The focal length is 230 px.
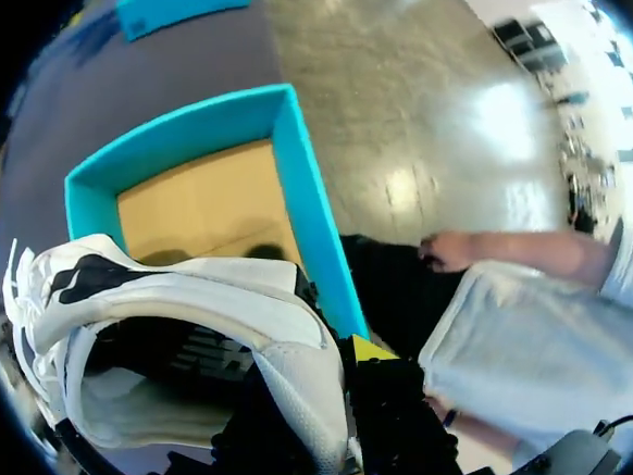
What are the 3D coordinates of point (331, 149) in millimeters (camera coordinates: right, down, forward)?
(77, -504, 1237)

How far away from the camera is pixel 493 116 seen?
1.751 m

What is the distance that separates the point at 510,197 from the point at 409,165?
1559mm

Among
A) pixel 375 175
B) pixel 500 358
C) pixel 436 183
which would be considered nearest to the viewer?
pixel 500 358

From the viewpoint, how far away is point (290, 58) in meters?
1.142

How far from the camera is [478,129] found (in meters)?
1.639

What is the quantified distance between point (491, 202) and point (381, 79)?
4.859 feet

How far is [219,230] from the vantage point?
32.5 cm

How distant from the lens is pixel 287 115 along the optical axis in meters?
0.239

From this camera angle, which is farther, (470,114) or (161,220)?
(470,114)

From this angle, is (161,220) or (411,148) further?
(411,148)

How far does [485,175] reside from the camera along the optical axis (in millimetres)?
1660

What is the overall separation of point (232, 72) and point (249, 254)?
13.36 inches

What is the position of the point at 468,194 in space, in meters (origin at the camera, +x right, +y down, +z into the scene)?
(1.242, -0.384, 1.572)

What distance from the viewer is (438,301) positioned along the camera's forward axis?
405 mm

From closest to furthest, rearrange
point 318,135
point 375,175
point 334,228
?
1. point 334,228
2. point 318,135
3. point 375,175

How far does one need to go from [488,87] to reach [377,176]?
2345 mm

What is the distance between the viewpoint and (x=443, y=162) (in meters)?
1.483

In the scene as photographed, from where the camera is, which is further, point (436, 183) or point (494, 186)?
point (494, 186)

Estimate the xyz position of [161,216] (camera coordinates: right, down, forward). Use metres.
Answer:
(-0.242, -0.036, 0.297)

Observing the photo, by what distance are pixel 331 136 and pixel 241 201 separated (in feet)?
3.491

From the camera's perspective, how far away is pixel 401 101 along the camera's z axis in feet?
4.488

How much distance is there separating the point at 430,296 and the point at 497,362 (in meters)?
0.207
